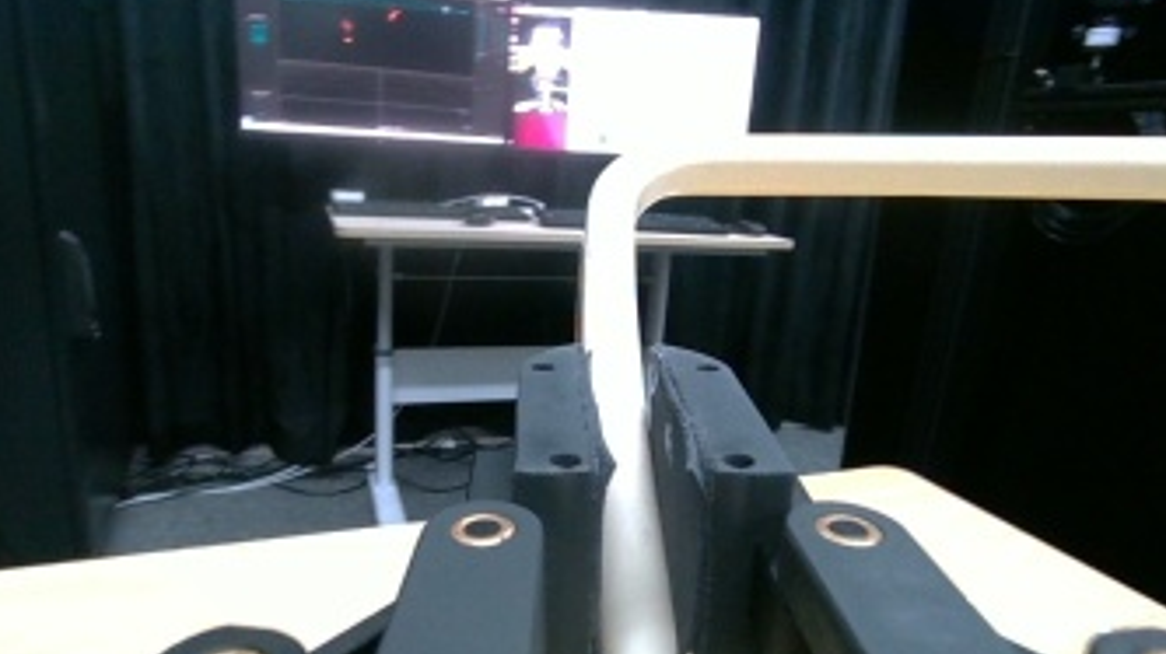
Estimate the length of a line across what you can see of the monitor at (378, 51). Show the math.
Physical size ≈ 58.7 cm
Edge pixels: (238, 44), (504, 59)
Apparent size = √((504 − 238)² + (59 − 44)²) = 266 px
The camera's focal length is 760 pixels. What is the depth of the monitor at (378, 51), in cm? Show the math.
Depth = focal length × physical size / apparent size = 760 × 58.7 / 266 = 167.7 cm
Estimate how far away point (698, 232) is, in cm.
171.6
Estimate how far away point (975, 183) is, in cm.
16.9
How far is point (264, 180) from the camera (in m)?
1.890
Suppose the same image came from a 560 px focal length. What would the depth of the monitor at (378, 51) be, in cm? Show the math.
Depth = focal length × physical size / apparent size = 560 × 58.7 / 266 = 123.6 cm
